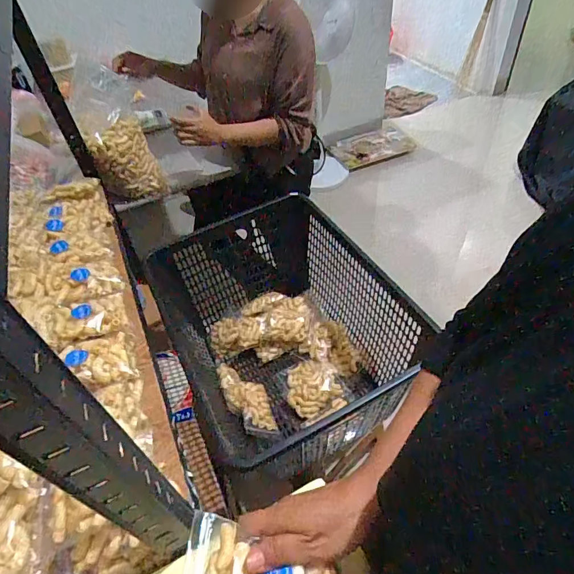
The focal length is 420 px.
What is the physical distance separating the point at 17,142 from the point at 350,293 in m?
0.873

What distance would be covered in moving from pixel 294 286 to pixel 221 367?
0.928 ft

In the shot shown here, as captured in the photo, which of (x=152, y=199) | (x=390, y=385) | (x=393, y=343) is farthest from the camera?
(x=152, y=199)

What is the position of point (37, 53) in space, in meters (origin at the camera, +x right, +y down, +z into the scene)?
(-0.454, -0.424, 0.763)

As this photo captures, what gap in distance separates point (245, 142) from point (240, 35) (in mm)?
234

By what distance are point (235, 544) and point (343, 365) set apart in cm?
65.3

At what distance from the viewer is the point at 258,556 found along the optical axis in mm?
337

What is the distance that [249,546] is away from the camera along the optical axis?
34.1cm

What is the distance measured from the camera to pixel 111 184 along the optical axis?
101.2 cm

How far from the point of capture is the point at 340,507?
36.4 centimetres

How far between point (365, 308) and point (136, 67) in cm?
87.1

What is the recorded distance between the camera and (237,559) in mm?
342

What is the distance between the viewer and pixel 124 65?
43.89 inches

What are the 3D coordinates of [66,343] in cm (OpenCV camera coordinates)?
(-30.7, 7.8, 58.5)

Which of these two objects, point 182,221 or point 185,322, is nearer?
point 185,322

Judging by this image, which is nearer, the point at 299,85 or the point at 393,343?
the point at 393,343

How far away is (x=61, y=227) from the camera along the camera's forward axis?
2.540 ft

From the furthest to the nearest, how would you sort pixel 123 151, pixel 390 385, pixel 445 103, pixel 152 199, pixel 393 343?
1. pixel 445 103
2. pixel 152 199
3. pixel 123 151
4. pixel 393 343
5. pixel 390 385

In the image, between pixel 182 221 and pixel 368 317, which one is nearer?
pixel 368 317

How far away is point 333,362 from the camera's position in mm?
987

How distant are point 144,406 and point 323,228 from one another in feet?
1.742

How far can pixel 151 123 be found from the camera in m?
1.347

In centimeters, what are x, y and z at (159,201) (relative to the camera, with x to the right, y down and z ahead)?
(-33.1, -22.1, 108.8)
